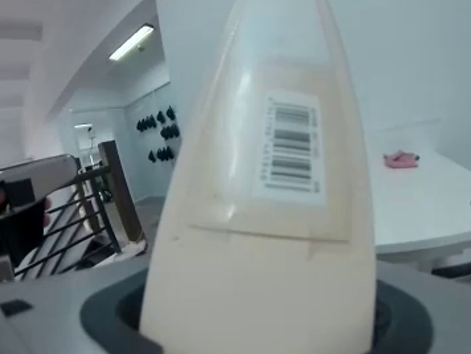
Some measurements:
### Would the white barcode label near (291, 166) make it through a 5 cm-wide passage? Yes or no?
Yes.

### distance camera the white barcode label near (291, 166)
0.077 m.

